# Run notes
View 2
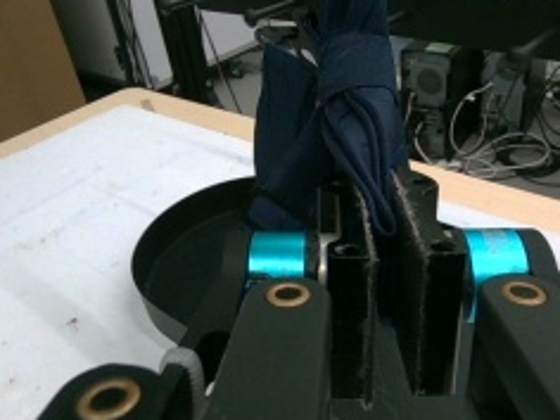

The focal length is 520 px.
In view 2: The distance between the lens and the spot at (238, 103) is 224.1 cm.
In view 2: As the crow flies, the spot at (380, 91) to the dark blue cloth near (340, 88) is 0.9 cm.
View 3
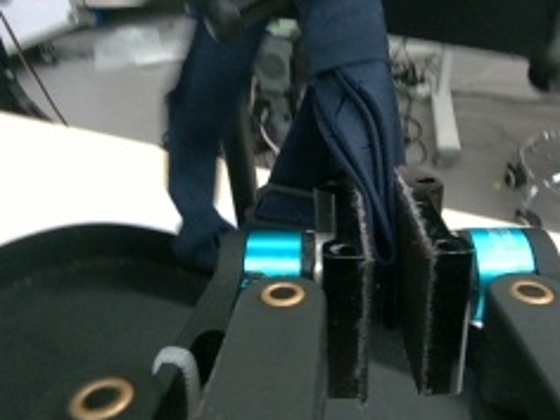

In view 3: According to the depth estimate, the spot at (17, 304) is 29.0 cm from the camera.
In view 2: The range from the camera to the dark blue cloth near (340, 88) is 11.1 cm.
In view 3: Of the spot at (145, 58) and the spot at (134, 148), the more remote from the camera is the spot at (145, 58).
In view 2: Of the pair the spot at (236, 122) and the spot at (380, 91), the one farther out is the spot at (236, 122).
